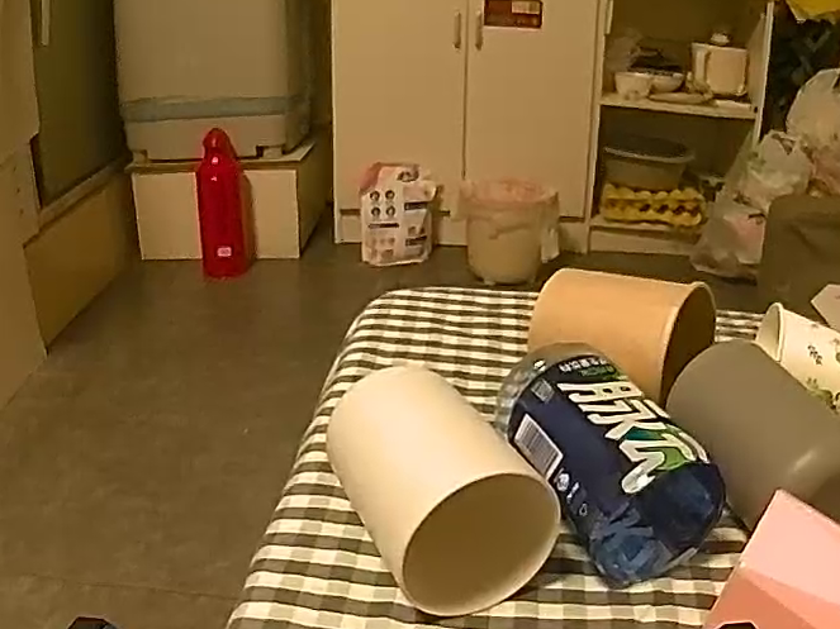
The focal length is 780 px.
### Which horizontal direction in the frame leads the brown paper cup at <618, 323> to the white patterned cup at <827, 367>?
right

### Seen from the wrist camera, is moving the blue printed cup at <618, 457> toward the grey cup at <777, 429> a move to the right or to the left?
right

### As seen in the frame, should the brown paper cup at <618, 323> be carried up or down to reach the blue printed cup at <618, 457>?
down

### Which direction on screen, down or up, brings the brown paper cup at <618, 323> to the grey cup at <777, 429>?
down

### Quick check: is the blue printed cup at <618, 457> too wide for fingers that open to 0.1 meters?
No

